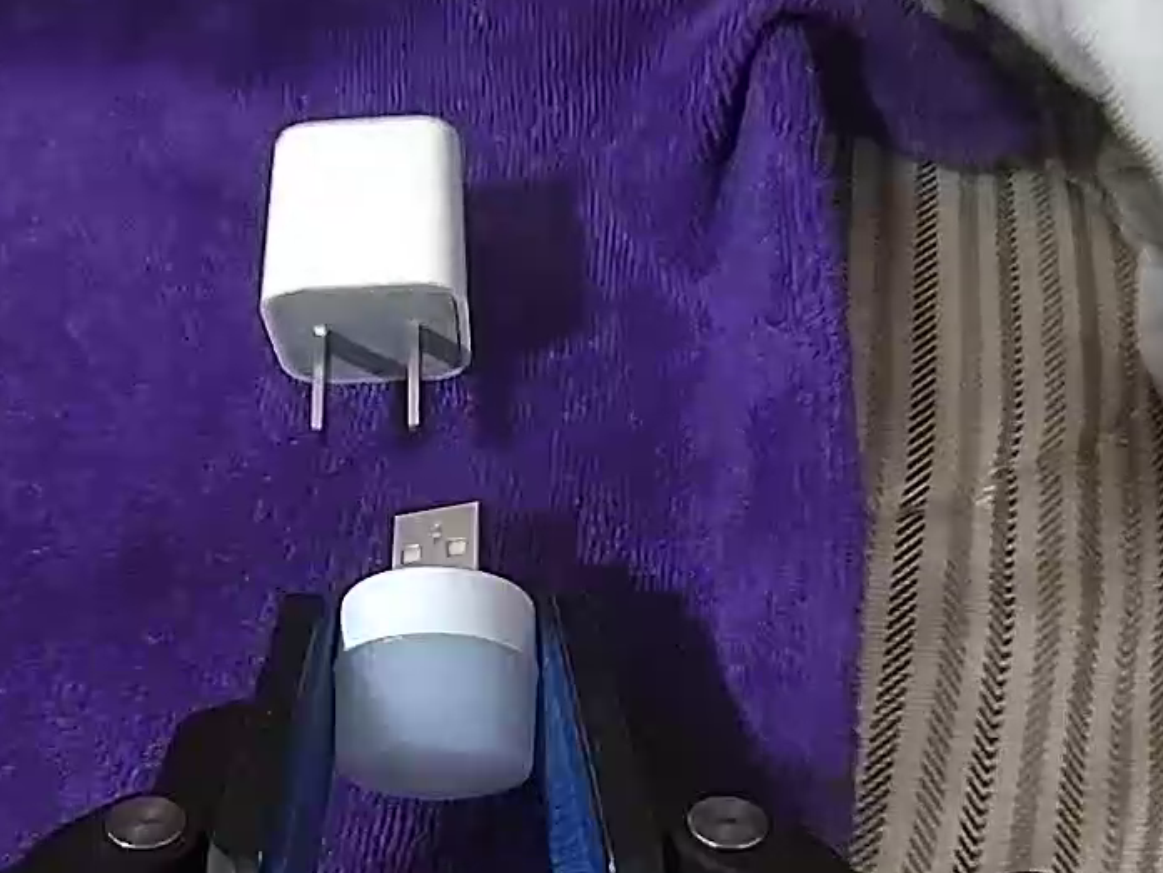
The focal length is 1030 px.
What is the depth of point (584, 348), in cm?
15.1
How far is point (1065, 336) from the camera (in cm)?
15.2
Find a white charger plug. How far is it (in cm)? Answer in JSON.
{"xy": [364, 279], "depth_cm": 12.9}
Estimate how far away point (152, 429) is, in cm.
14.9
